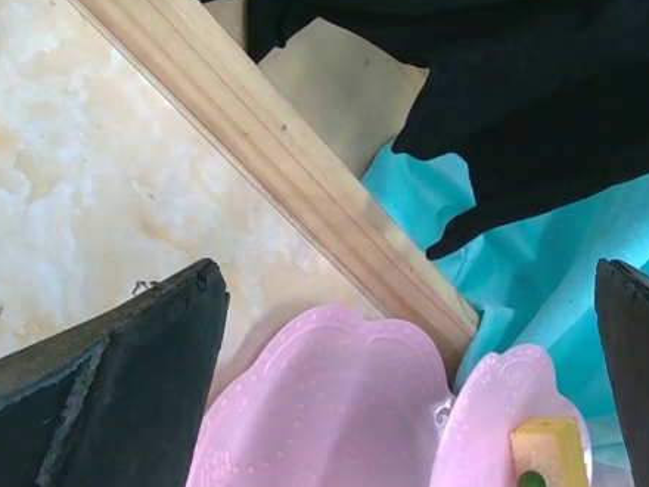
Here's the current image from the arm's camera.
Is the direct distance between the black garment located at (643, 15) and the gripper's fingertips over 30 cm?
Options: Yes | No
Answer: No
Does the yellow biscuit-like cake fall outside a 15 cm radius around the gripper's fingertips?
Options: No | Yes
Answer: Yes
